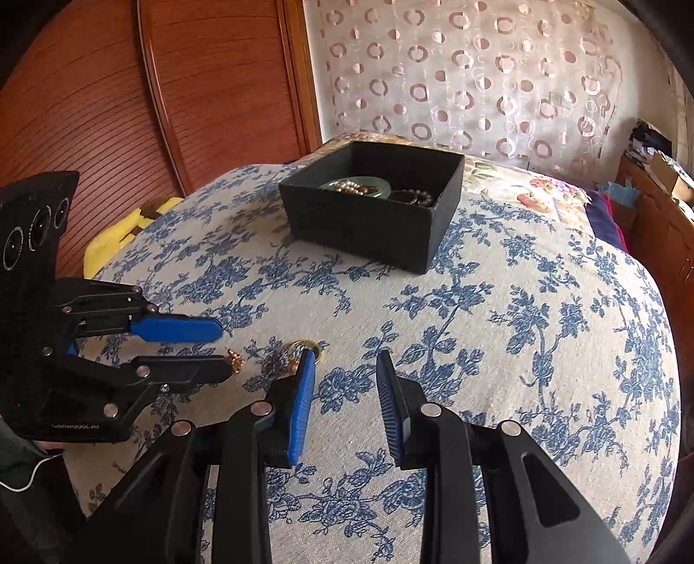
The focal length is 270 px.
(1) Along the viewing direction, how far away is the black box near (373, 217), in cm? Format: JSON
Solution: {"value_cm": 17.6}
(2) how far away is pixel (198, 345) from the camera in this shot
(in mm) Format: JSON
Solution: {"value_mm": 169}
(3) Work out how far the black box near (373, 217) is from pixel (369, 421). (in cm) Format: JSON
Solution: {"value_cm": 12.8}
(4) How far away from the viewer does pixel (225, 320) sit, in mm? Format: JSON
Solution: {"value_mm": 183}
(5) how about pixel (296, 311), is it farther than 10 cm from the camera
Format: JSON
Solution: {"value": true}
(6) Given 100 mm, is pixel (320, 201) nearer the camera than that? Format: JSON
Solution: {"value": false}
